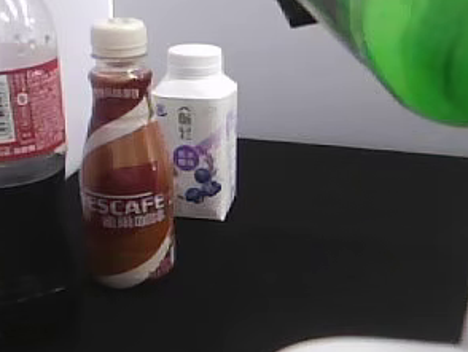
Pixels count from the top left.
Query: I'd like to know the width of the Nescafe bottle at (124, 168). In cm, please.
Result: 4.7 centimetres
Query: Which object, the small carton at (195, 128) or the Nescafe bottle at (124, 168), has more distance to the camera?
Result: the small carton
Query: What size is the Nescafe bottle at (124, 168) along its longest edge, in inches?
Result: 5.8 inches
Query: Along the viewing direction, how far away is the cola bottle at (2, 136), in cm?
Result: 35.5 centimetres
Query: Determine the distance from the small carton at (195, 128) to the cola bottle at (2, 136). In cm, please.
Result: 18.2 centimetres
